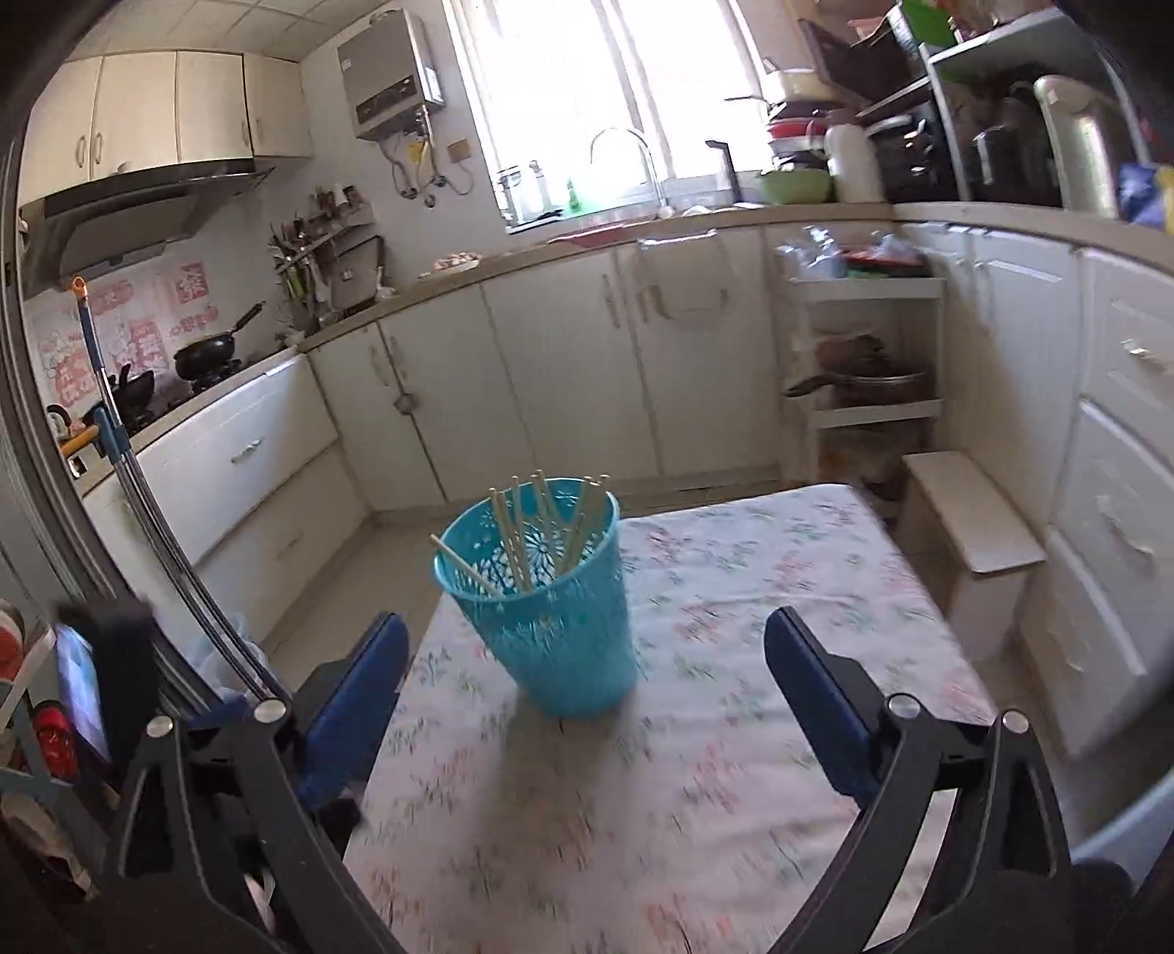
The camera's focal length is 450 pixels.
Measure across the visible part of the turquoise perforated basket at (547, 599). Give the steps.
Actual size ≈ 10.6 cm
Edge pixels: (463, 611), (624, 592)
Apparent size = √((624 − 463)² + (611 − 592)²) = 162 px
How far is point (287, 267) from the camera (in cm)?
147.6
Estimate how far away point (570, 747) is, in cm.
30.7
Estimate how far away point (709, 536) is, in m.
0.484
